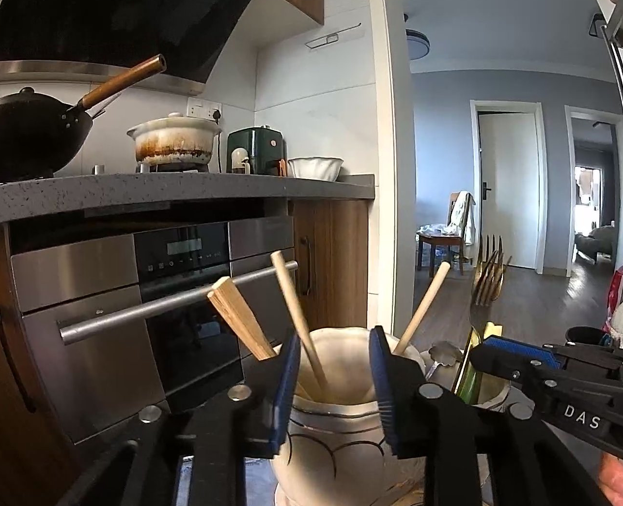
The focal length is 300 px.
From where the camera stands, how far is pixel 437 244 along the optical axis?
2.88 metres

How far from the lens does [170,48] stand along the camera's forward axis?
759 millimetres

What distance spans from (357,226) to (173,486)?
0.98 m

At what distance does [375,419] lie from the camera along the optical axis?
0.11m

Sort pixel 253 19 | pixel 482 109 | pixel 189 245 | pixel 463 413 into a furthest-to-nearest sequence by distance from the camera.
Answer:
1. pixel 482 109
2. pixel 253 19
3. pixel 189 245
4. pixel 463 413

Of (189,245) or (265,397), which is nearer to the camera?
(265,397)

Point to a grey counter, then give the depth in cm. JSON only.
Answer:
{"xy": [142, 189], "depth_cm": 36.4}

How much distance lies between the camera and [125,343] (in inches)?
14.71

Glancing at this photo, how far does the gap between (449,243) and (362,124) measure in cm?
220.0

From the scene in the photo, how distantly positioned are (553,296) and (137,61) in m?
3.19

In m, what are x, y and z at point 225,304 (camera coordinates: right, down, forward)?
(-0.033, 0.019, 0.110)

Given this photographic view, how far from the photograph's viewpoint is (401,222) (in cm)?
105.4

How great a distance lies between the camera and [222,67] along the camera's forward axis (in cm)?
108.9

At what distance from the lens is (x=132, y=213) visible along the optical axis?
0.48 metres

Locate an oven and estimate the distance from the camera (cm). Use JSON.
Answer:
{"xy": [152, 315], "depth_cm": 37.5}

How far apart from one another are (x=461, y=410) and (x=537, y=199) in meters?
3.82

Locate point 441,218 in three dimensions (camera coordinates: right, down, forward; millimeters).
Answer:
(1550, -424, 3325)

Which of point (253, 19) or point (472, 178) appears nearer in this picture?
point (253, 19)

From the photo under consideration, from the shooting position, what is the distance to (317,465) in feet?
0.38
